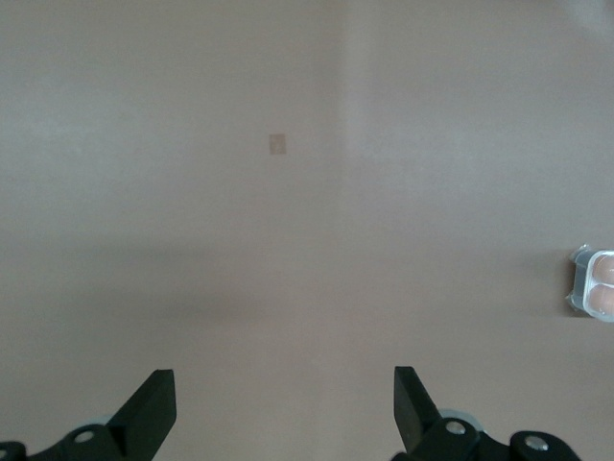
Give the depth of the spot at pixel [189, 235] relative to the camera. Give it in centimeters.
55.6
Give the depth of the spot at pixel [388, 33] relative to the camera. Give it in centimeters.
52.9
Give the depth of the spot at pixel [161, 385] relative to the camera. Give it in centimeters.
14.1
Give the depth of the spot at pixel [243, 50] relative to the camera. Give it in centimeters.
52.8
